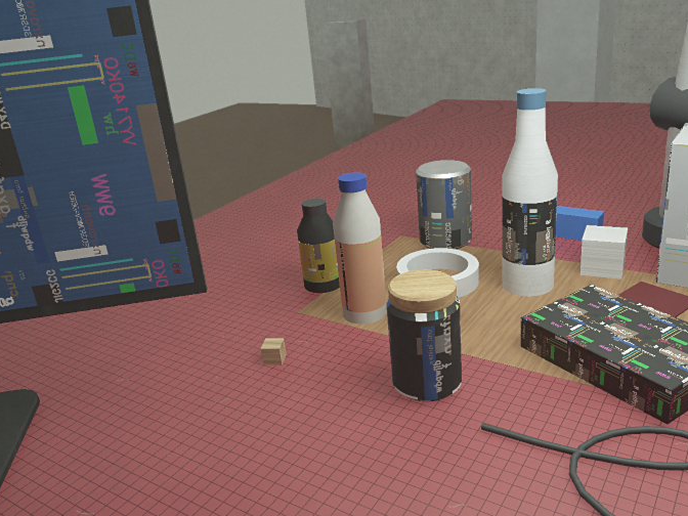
<question>Can you tell how far the cube @ <273, 351> is from the camera?</question>
<answer>Roughly 675 mm.</answer>
<question>Can you tell how far the spot at pixel <34, 103> is from the camera?</question>
<answer>Roughly 483 mm.</answer>
<question>Can you tell how far the tile @ <659, 298> is from the camera?</question>
<answer>Roughly 728 mm.</answer>
<question>Can you tell how far the jar @ <424, 335> is from the camera?</question>
<answer>Roughly 566 mm.</answer>
<question>Can you tell how far the spot at pixel <170, 248> is from the camera?</question>
<answer>Roughly 542 mm.</answer>
<question>Can you tell how far the spot at pixel <424, 368> is from the camera?</question>
<answer>Roughly 580 mm.</answer>
